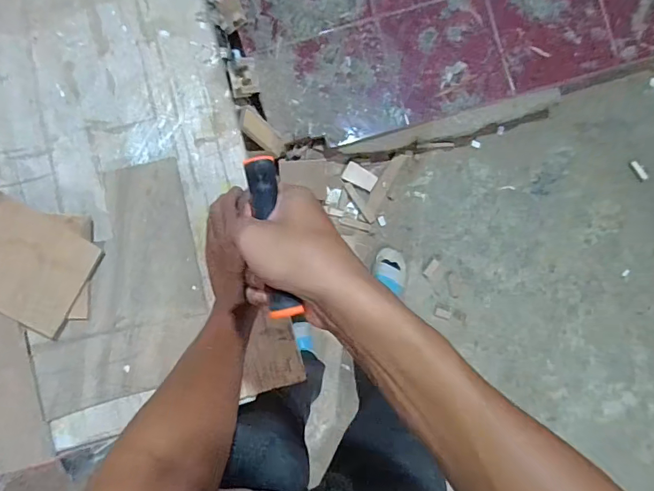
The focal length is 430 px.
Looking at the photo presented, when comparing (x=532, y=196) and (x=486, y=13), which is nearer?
(x=486, y=13)

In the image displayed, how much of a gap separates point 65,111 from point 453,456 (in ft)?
1.894

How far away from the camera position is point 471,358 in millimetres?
1260

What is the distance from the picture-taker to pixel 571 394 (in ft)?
4.234

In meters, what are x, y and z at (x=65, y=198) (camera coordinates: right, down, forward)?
(-0.332, -0.059, 0.544)

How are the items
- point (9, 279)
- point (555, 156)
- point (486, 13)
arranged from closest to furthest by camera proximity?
point (9, 279) < point (486, 13) < point (555, 156)

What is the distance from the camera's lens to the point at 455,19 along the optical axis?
3.657ft

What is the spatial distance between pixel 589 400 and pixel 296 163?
1.122 metres

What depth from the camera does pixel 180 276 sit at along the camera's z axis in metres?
0.551

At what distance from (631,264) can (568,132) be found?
444 mm

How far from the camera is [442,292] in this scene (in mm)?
1257

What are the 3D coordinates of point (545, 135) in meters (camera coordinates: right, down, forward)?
(0.620, -0.313, 1.220)

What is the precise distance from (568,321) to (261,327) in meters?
1.097

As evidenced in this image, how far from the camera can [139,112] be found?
0.547 meters

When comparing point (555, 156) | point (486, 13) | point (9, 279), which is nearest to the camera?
point (9, 279)

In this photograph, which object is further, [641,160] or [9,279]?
[641,160]

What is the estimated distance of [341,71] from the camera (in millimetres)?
1122

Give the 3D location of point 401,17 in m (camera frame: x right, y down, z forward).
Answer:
(0.196, -0.595, 1.121)

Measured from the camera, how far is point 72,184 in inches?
21.43

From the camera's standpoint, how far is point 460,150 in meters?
1.236

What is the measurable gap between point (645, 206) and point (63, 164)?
146.0cm

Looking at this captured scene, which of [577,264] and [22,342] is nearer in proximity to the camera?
[22,342]

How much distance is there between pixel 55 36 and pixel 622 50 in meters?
1.288
